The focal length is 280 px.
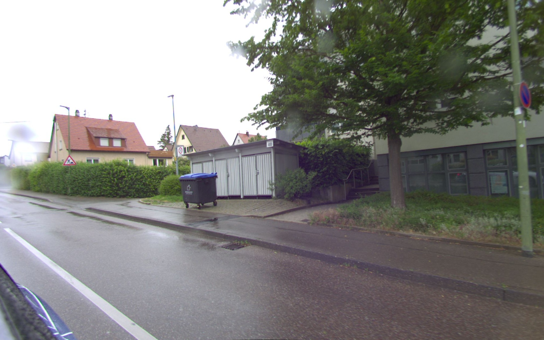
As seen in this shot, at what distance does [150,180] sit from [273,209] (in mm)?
14658

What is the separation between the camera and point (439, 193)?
8852 mm

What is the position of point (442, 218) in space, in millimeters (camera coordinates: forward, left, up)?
(6178, -3814, -1054)

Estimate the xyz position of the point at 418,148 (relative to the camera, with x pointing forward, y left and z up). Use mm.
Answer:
(10844, -5801, 779)

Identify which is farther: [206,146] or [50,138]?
[206,146]

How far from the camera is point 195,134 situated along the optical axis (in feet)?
177

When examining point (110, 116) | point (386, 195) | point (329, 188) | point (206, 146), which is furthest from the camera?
point (206, 146)

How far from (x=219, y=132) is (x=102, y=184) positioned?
41.2 metres

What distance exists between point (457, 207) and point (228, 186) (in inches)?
333

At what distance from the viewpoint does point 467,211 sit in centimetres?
656

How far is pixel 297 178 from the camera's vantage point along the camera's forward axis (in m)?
10.6

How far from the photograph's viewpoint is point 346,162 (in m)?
13.0

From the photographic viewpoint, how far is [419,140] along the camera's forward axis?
35.6 ft

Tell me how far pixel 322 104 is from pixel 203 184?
220 inches

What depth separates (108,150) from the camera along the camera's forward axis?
3875 cm

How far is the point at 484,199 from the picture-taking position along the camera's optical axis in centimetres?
829

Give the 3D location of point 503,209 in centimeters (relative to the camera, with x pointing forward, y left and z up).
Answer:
(680, -566, -95)

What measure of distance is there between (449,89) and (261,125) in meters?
5.17

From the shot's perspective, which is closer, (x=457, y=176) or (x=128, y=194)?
(x=457, y=176)

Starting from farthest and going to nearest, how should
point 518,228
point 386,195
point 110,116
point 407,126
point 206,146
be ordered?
point 206,146 → point 110,116 → point 386,195 → point 407,126 → point 518,228

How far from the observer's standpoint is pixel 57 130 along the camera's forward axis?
127ft

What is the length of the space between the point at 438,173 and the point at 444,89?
619 centimetres

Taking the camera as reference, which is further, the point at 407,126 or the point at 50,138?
the point at 50,138
